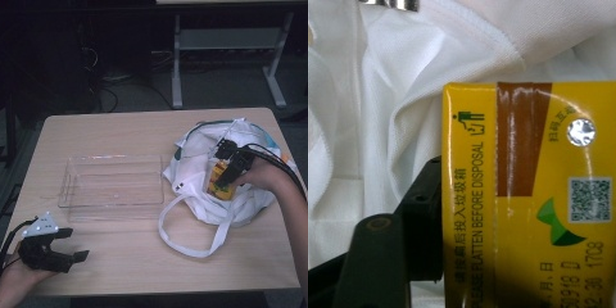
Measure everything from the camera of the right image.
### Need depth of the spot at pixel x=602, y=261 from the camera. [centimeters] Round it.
6 centimeters

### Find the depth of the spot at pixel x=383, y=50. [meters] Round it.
0.14 meters

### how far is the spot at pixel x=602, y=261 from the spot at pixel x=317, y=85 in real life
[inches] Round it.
5 inches

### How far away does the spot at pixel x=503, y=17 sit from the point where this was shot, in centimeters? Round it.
12 centimeters

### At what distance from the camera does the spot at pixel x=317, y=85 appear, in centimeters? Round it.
12 centimeters

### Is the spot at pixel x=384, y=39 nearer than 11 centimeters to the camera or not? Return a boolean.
False

